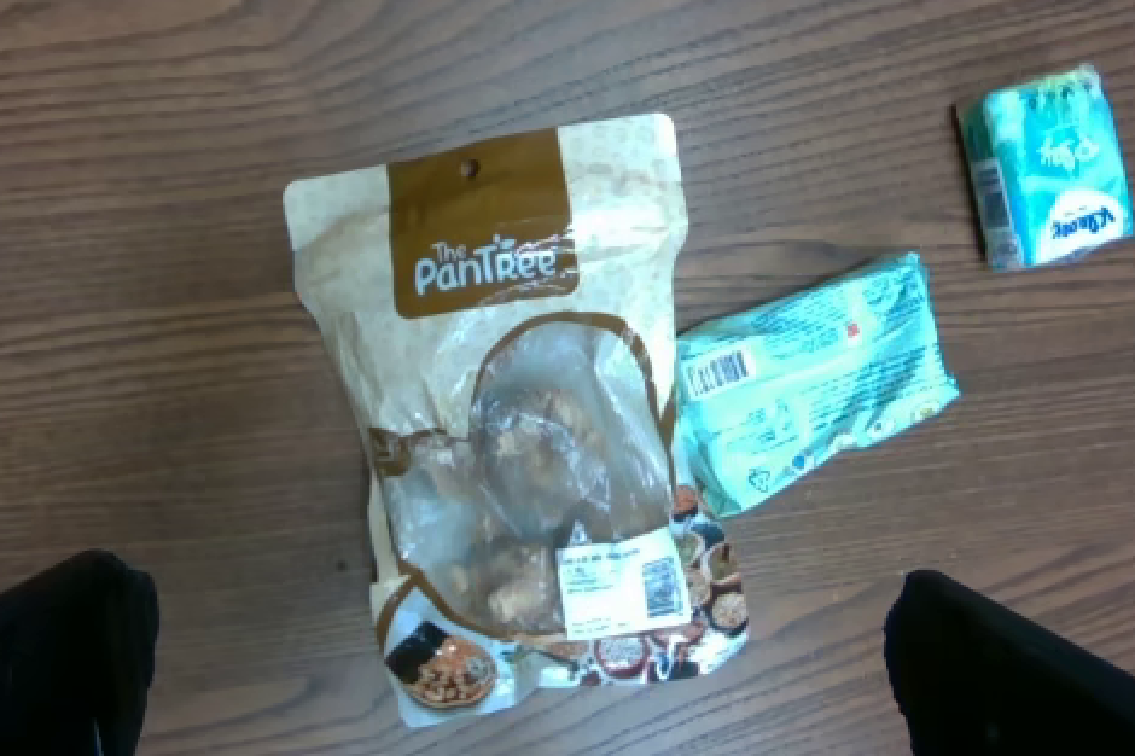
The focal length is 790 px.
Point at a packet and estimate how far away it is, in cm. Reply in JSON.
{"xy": [484, 252], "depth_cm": 29.0}
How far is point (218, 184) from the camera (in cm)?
31.2
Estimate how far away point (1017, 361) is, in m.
0.35
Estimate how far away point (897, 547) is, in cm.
35.6
